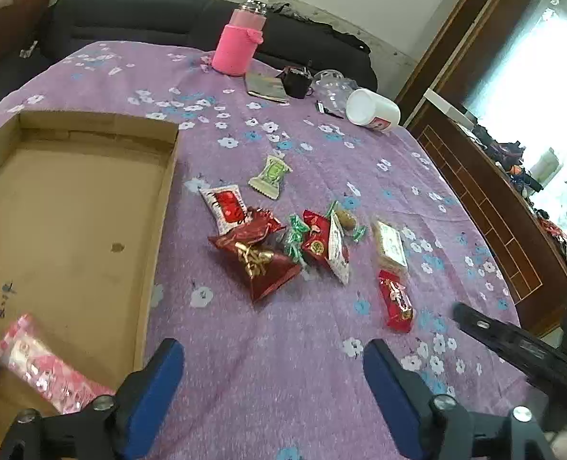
Measured in 3D, the distance from the dark red foil pouch near (260, 261) to the pink packet near (38, 368) is 17.2 cm.
The z-distance from the camera to the wooden cabinet near (492, 211) is 93.0 cm.
The camera is separated from the beige bar near (392, 244) by 33.5 cm.
From the viewpoint of this photo, the green packet near (272, 175) is 32.2 cm away.
The pink bottle near (236, 46) is at a depth of 50.7 cm.
Between point (166, 188) and the pink packet near (38, 368), the one that comes first in depth is the pink packet near (38, 368).
The estimated depth of the small red bar near (396, 301) from the camera is 27.3 cm.
The range from the camera to point (179, 277) is 21.2 cm.
